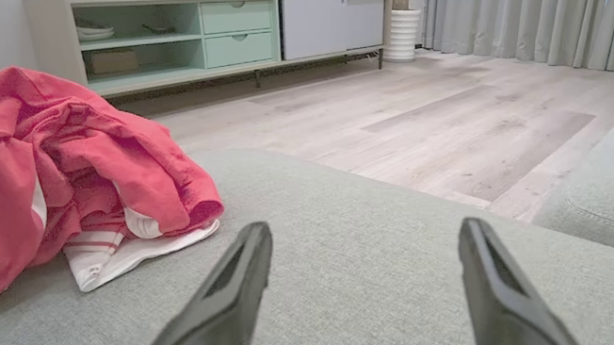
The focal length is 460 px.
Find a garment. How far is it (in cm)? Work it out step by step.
Location: (41, 161)
Edges: (5, 69), (68, 240)
Apparent size = sqrt((68 - 5)^2 + (240 - 69)^2) = 182 px
Real size: about 13.4 cm
Distance = focal length * real size / apparent size = 460 * 13.4 / 182 = 33.9 cm
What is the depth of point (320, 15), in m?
2.539
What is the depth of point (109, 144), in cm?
35.5
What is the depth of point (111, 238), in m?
0.367
